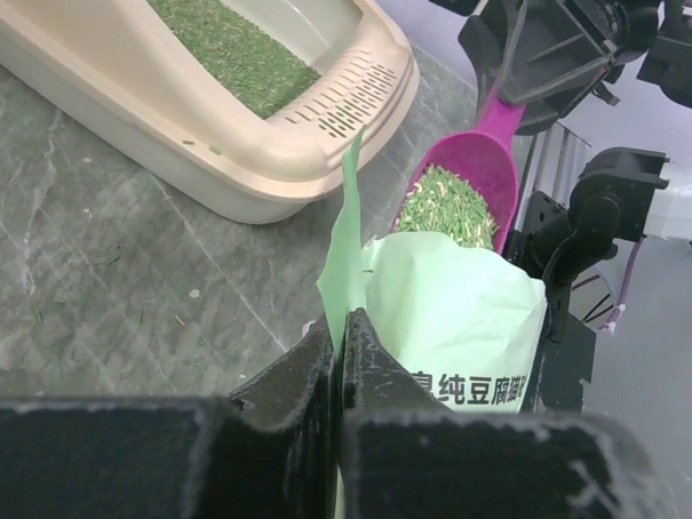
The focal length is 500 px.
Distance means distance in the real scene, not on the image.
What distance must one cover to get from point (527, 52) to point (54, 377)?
349mm

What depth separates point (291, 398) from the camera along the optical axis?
0.266 feet

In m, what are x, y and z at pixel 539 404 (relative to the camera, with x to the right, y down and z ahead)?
(0.172, 0.128, 0.430)

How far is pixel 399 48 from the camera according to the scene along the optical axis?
0.45 meters

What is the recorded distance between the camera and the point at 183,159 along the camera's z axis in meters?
0.34

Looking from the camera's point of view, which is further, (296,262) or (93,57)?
(296,262)

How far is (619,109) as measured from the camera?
67.5cm

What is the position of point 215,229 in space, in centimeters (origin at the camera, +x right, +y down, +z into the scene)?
(-10.1, -2.4, 39.0)

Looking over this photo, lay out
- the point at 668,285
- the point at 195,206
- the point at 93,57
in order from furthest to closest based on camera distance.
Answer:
the point at 668,285 > the point at 195,206 > the point at 93,57

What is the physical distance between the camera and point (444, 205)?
0.846 ft

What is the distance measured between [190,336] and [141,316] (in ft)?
0.11

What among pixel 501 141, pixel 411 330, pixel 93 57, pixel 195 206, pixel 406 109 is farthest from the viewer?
pixel 406 109

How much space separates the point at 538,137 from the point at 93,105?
552 mm

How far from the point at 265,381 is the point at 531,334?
0.16 m

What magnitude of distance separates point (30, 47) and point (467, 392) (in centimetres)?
32.6

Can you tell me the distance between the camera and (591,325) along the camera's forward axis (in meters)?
0.52

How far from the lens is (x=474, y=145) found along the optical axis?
0.27 meters

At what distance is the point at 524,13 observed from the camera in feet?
1.01

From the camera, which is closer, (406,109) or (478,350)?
(478,350)

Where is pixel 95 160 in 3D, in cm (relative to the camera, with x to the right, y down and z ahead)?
(-18.7, -7.4, 37.6)

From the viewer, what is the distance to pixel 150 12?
29.3 cm

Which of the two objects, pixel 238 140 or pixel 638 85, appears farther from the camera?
pixel 638 85

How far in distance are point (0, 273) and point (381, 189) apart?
1.039 ft
